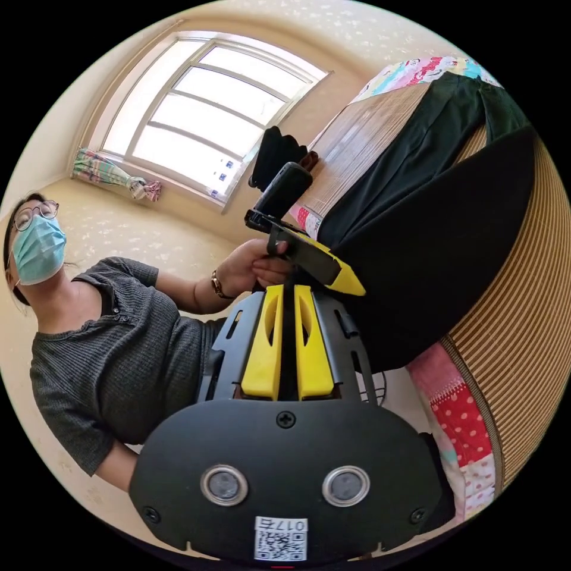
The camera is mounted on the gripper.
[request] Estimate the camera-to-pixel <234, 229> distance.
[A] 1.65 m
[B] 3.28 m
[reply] [A] 1.65 m
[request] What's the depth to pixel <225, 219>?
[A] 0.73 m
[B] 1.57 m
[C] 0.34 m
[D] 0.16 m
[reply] [B] 1.57 m
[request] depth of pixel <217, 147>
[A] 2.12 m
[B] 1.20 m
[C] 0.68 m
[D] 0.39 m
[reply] [B] 1.20 m
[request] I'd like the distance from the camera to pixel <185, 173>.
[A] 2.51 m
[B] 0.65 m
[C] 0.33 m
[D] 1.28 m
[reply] [D] 1.28 m
